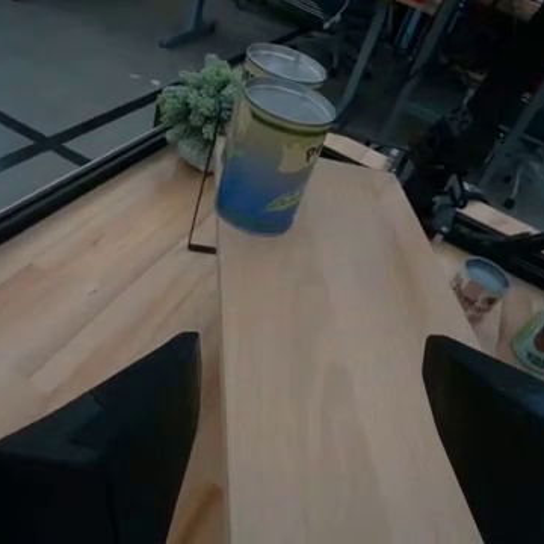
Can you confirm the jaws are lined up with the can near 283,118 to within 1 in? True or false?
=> False.
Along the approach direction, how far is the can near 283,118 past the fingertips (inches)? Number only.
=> 10
